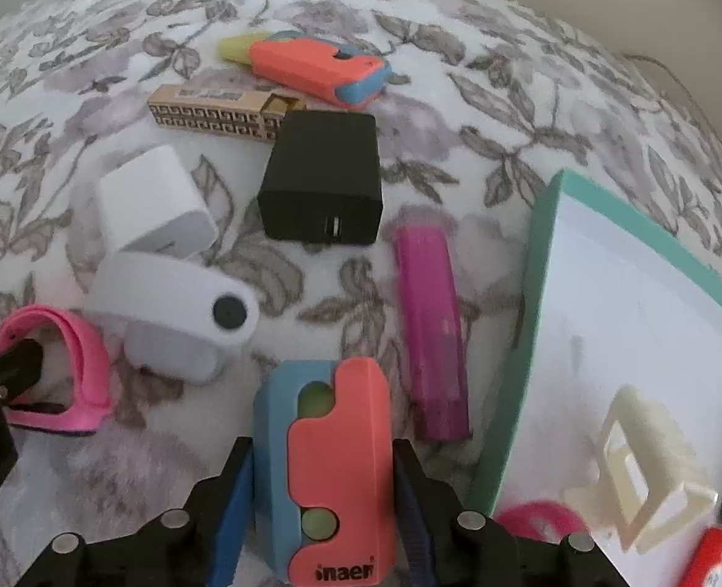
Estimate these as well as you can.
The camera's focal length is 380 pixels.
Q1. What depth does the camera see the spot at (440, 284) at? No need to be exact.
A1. The camera is 0.14 m from the spot at (440, 284).

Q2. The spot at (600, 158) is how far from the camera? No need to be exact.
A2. Somewhere near 0.19 m.

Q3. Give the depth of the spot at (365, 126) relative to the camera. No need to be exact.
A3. The depth is 0.14 m.

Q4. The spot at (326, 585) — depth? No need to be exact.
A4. Depth: 0.08 m.

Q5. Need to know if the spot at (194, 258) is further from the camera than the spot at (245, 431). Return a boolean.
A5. true

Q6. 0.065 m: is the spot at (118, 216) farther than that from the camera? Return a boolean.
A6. true

